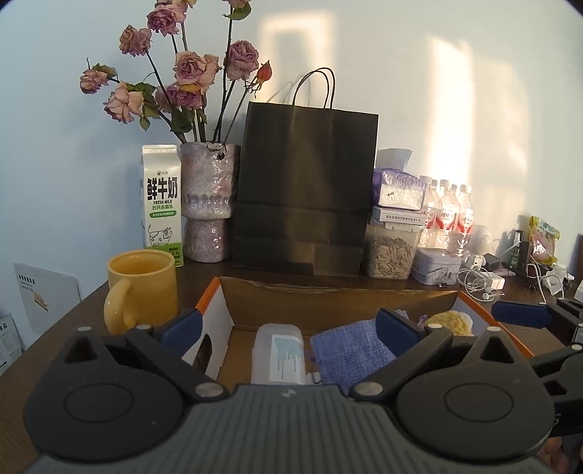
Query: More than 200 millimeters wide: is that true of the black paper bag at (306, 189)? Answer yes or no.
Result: yes
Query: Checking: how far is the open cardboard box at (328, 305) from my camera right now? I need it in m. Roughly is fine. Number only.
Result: 0.32
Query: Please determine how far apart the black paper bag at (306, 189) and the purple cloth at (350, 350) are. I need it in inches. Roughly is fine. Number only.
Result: 14
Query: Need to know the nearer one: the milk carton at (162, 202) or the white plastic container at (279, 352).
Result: white plastic container
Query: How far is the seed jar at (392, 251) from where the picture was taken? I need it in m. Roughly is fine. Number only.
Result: 0.53
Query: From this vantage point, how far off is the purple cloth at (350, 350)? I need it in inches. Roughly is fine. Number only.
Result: 8
